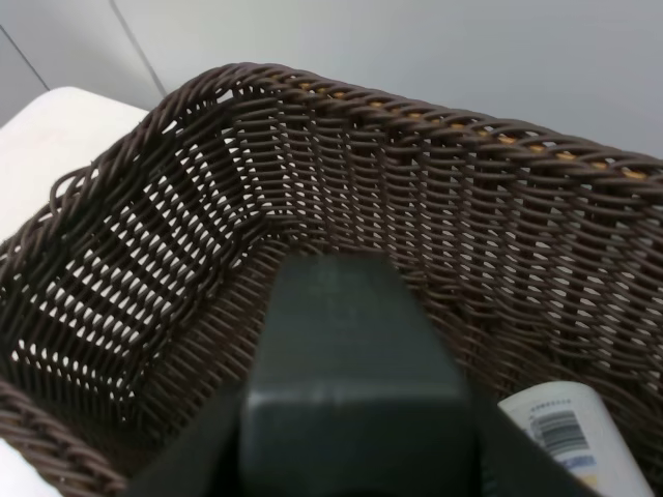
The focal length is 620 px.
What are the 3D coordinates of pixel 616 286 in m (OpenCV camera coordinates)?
(0.108, 0.013, 0.238)

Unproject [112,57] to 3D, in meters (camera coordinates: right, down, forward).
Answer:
(-0.169, -0.150, 0.488)

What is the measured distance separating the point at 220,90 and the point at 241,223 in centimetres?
7.2

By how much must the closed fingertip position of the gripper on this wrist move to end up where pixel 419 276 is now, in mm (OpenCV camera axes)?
(38, -19, 183)

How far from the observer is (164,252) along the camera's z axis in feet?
1.028

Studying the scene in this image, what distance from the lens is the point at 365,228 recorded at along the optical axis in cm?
30.8

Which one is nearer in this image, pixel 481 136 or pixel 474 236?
pixel 481 136

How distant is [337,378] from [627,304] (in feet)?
0.610

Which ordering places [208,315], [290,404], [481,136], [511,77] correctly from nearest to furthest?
[290,404], [481,136], [511,77], [208,315]

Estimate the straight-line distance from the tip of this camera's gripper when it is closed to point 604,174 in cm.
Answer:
14.0

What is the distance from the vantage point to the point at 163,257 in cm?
31.4

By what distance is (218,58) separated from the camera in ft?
1.295

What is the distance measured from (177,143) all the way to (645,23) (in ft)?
0.672

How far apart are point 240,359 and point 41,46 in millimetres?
407

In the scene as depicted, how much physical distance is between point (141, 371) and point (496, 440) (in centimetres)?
26.2

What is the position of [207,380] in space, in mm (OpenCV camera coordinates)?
(-60, 63, 307)

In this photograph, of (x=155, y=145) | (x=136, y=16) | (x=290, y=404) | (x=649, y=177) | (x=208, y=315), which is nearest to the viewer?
(x=290, y=404)

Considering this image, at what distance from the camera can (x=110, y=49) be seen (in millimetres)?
479

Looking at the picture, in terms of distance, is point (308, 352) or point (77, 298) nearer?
point (308, 352)

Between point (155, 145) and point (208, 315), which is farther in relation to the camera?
point (208, 315)

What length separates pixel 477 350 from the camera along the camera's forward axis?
0.286 meters

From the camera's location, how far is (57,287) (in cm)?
27.9

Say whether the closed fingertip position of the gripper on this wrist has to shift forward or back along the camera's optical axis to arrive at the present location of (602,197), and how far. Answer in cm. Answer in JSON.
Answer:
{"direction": "forward", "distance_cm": 9.8}

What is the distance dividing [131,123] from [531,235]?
1.108 feet

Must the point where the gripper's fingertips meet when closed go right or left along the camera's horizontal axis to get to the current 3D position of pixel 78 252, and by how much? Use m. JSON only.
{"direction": "left", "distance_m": 0.118}

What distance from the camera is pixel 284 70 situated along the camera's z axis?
0.967 feet

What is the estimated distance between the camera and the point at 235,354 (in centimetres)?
31.5
